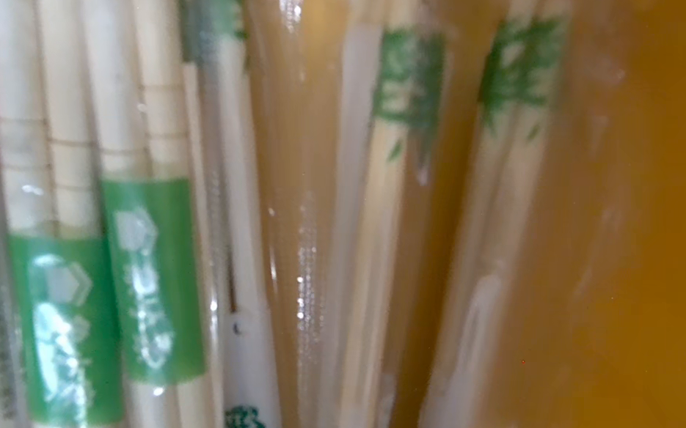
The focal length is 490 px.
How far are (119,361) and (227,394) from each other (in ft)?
0.058

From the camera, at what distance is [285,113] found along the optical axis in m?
0.075

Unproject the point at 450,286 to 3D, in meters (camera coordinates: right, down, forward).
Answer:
(0.018, 0.012, 0.082)

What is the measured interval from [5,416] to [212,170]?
0.048m

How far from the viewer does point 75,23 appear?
0.226 ft

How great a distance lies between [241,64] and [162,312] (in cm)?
3.5

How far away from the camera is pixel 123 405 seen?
0.250 feet

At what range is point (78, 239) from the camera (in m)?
0.069

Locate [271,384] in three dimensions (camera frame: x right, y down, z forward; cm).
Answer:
(-1.2, 2.6, 7.9)

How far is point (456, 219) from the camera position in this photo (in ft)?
0.270

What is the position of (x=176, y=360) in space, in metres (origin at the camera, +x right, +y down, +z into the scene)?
(-0.026, 0.021, 0.074)

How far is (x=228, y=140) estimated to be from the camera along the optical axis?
7.3 cm

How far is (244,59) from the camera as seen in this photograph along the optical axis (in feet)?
0.241

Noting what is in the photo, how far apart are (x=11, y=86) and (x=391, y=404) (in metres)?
0.072

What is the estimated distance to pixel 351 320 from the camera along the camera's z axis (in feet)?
0.256

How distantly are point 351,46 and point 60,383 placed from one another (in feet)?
0.207

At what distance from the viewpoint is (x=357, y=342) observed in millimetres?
78
